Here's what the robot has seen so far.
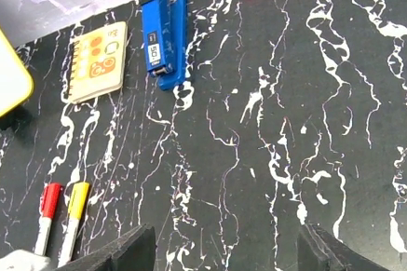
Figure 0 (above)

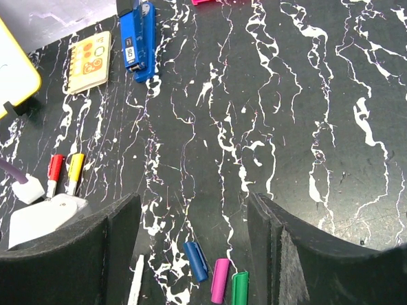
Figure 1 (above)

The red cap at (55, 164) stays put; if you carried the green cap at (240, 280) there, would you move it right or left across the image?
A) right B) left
B

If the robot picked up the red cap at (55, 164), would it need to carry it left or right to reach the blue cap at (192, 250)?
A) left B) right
B

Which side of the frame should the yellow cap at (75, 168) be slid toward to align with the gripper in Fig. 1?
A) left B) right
B

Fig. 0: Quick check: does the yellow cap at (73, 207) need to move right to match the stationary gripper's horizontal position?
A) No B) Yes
B

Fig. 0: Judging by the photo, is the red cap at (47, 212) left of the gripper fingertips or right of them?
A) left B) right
A

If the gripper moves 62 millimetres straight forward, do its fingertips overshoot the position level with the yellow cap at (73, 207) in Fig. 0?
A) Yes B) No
B

